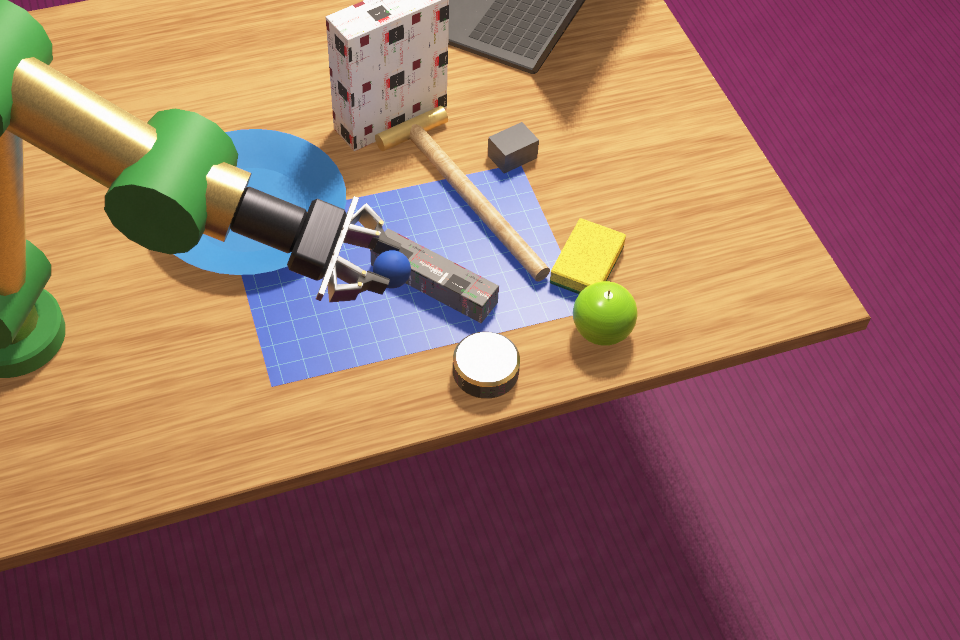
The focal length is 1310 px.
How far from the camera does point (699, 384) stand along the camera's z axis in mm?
2621

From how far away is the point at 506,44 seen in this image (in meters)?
2.036

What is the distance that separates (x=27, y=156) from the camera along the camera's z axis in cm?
187.5

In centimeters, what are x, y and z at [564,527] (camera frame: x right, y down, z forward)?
(15.6, 38.2, 241.8)

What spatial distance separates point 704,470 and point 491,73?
921 mm

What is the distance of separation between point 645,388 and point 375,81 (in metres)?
0.567

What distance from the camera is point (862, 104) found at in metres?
3.125

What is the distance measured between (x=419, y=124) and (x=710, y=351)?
54.3cm

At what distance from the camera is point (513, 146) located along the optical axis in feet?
6.137

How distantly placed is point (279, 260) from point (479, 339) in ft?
0.984

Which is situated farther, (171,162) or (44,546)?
(44,546)

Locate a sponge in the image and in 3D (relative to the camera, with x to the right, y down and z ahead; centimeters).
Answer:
(587,256), at (14.5, -8.5, 176.6)

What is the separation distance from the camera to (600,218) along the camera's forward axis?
1.845 m

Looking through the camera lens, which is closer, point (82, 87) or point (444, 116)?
point (82, 87)

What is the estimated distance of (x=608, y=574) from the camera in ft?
7.757

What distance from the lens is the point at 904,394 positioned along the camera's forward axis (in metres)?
2.625

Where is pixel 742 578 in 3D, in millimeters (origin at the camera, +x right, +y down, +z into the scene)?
(474, 467, 2369)
